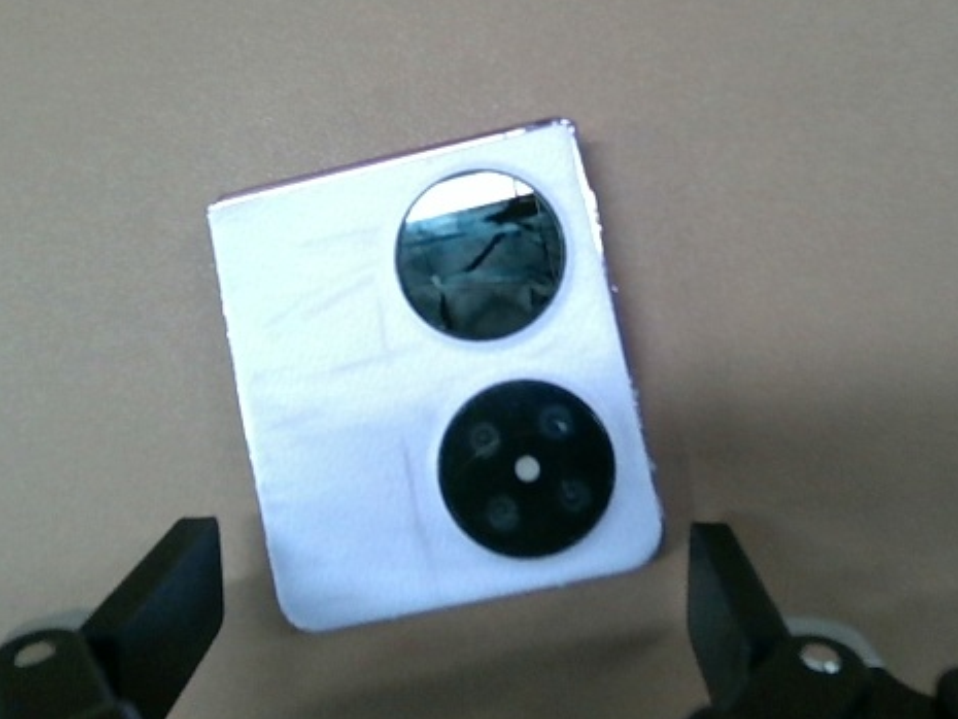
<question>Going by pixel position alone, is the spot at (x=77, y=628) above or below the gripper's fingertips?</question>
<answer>The spot at (x=77, y=628) appears below the gripper's fingertips in the shot.</answer>
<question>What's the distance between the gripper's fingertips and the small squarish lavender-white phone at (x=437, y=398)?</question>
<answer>About 4 centimeters from the small squarish lavender-white phone at (x=437, y=398).</answer>
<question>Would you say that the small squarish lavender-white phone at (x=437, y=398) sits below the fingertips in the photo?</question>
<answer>No.</answer>
